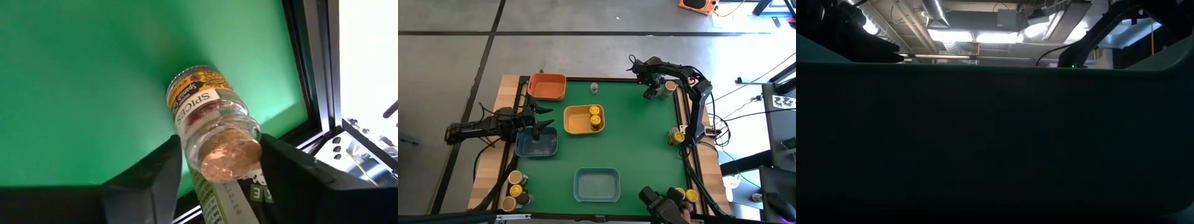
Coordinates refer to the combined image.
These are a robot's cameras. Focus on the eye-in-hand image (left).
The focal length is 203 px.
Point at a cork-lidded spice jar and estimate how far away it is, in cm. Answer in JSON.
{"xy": [208, 121], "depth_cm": 9.7}
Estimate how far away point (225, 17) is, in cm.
11.7
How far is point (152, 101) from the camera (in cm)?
13.7
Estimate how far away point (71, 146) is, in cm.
14.0
